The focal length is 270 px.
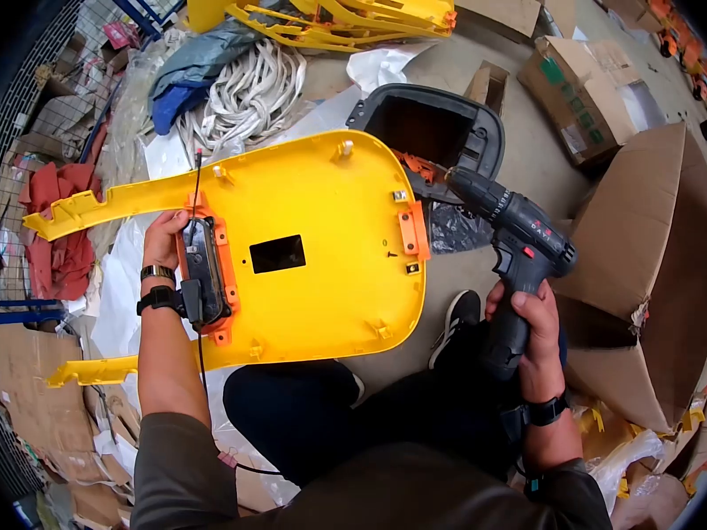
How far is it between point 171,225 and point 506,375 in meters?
0.519

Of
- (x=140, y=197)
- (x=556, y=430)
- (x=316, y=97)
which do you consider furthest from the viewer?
(x=316, y=97)

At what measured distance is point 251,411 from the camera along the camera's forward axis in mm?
378

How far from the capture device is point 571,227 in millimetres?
516

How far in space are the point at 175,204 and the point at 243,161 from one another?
178 millimetres

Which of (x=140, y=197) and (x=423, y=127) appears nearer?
(x=140, y=197)

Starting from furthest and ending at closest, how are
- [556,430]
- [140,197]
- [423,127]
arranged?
1. [423,127]
2. [140,197]
3. [556,430]

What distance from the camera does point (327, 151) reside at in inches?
13.25

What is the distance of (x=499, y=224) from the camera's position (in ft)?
0.862

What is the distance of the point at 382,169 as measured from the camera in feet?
1.110

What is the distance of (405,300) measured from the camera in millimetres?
359

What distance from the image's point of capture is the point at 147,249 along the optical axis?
0.349 metres

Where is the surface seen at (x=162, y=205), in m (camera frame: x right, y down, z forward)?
(-0.346, -0.109, 0.396)

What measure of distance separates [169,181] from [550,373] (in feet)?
1.996

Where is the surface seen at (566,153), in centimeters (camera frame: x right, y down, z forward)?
(78.7, -41.7, 70.9)

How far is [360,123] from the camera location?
1.636 ft

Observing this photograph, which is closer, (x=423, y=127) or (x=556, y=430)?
(x=556, y=430)

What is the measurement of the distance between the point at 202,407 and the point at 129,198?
1.155ft

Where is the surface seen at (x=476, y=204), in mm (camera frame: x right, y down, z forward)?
(133, -66, 269)

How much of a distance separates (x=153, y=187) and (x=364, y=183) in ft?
1.127

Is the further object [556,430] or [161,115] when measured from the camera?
[161,115]

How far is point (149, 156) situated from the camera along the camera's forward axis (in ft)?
2.881

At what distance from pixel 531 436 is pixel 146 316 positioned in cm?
55.9
